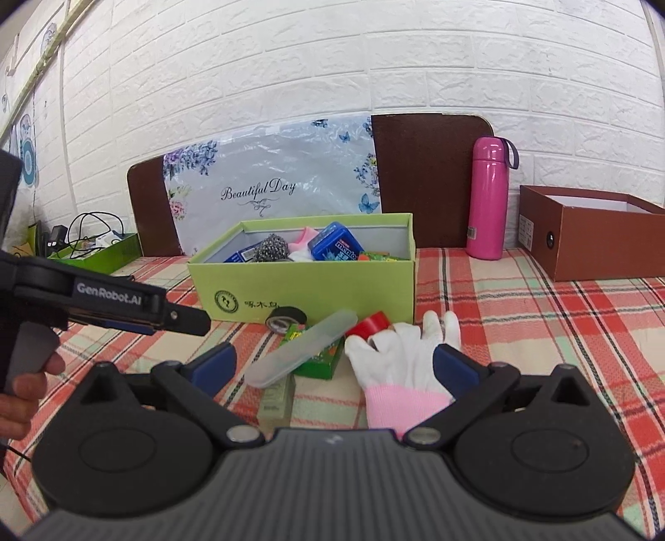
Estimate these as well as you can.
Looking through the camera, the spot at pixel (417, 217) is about 53.8 cm away.
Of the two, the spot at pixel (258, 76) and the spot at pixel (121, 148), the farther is the spot at pixel (121, 148).
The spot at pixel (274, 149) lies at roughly 55.1 cm from the camera.
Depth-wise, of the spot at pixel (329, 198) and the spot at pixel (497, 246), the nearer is the spot at pixel (497, 246).
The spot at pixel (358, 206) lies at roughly 55.6 cm from the camera.
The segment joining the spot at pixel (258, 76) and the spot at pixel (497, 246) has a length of 54.1 cm.
